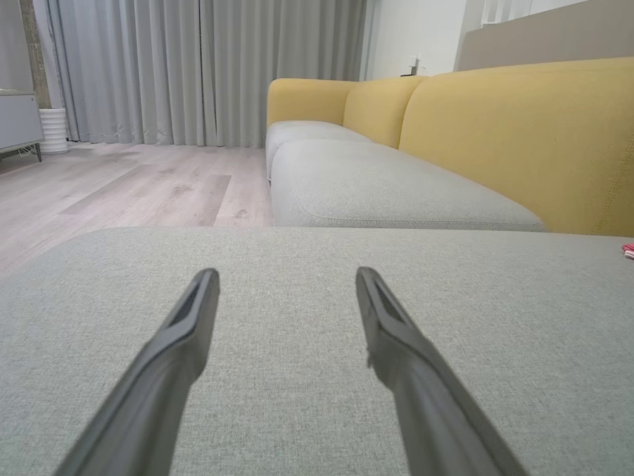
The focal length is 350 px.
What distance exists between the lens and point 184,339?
7.3 centimetres

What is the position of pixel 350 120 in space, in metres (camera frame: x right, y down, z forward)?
(0.241, -0.855, 2.577)

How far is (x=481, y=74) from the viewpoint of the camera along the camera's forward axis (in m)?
1.170

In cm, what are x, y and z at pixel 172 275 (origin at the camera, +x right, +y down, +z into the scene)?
(-14.5, 3.8, 33.1)

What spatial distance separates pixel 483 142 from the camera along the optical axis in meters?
1.071

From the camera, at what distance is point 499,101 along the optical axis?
3.358 feet

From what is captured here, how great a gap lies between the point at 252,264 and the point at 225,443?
0.657ft

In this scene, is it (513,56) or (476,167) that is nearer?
(476,167)

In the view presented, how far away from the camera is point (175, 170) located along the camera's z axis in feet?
7.839

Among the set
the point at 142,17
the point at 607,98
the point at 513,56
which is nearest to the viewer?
the point at 607,98

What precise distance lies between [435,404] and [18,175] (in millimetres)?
2760

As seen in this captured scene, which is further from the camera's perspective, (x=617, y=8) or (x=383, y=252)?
(x=617, y=8)

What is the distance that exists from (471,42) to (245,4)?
7.739 feet

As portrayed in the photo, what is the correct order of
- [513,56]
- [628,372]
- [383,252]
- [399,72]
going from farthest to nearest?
[399,72] > [513,56] > [383,252] > [628,372]

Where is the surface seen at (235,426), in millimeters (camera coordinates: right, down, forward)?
(-47, 109, 189)

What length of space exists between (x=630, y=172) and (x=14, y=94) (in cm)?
302.4

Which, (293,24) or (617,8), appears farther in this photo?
(293,24)

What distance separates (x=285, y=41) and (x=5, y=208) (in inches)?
110.60

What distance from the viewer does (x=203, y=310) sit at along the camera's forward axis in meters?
0.083

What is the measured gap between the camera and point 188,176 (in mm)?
2299

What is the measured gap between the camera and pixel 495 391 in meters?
0.230

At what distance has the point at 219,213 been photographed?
164.3 cm

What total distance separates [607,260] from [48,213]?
189.8 centimetres
